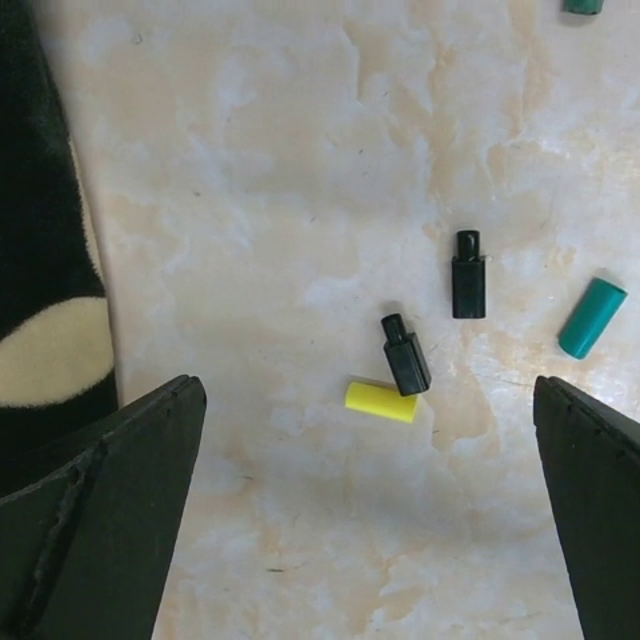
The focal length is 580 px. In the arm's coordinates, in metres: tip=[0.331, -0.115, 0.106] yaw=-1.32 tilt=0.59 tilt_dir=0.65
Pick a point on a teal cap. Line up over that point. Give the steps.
Teal cap: pixel (591, 316)
Going straight down, the gripper lands at: (426, 294)
Offset right in the image ≈ 0.065 m
Offset up in the image ≈ -0.002 m
Image right, in the arm's axes = (cos(yaw), sin(yaw)) = (cos(-1.32), sin(-1.32)) = (0.248, -0.969)
Image up, in the arm's axes = (-sin(yaw), cos(yaw)) = (0.969, 0.248)
Move = offset right × image right + offset up × image up = 0.065 × (0.248, -0.969) + (-0.002) × (0.969, 0.248) = (0.014, -0.063) m
New position = tip + move = (0.331, -0.115) + (0.014, -0.063) = (0.345, -0.178) m
Length of the move = √(0.014² + (-0.063)²) = 0.065 m
Lined up already (within 0.02 m)? 0.065 ≥ 0.02, so no
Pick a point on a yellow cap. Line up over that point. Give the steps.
Yellow cap: pixel (382, 402)
Going straight down, the gripper lands at: (426, 294)
Offset right in the image ≈ -0.016 m
Offset up in the image ≈ -0.046 m
Image right, in the arm's axes = (cos(yaw), sin(yaw)) = (cos(-1.32), sin(-1.32)) = (0.248, -0.969)
Image up, in the arm's axes = (-sin(yaw), cos(yaw)) = (0.969, 0.248)
Move = offset right × image right + offset up × image up = -0.016 × (0.248, -0.969) + (-0.046) × (0.969, 0.248) = (-0.049, 0.004) m
New position = tip + move = (0.331, -0.115) + (-0.049, 0.004) = (0.282, -0.111) m
Length of the move = √((-0.049)² + 0.004²) = 0.049 m
Lined up already (within 0.02 m)? 0.049 ≥ 0.02, so no
